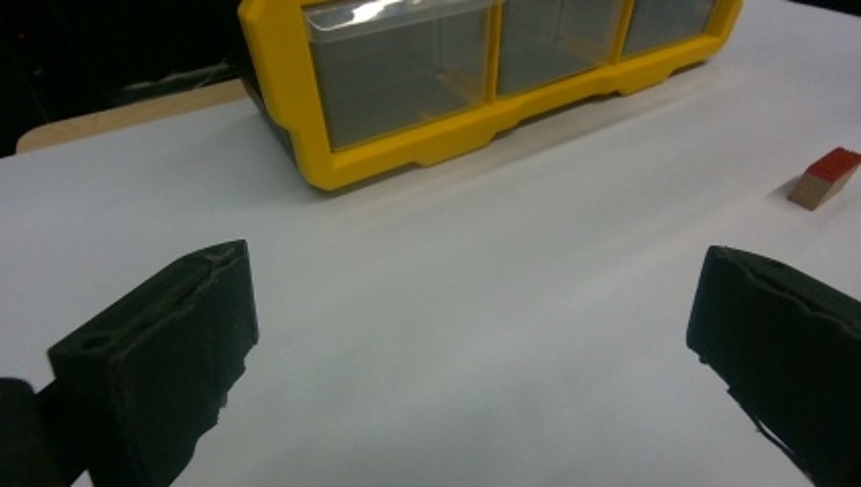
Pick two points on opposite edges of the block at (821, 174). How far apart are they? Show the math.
Real size ≈ 2.0 cm
Opposite edges: (811, 164), (837, 190)
Size in pixels = √((837 - 811)² + (190 - 164)²) = 37 px
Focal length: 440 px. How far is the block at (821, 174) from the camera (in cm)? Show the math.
Distance = focal length · real size / size in pixels = 440 · 2.0 / 37 = 23.8 cm
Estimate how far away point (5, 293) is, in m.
0.228
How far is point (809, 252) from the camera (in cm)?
23.3
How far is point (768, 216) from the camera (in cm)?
25.5
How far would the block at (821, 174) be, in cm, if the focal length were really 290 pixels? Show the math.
Distance = focal length · real size / size in pixels = 290 · 2.0 / 37 = 15.7 cm
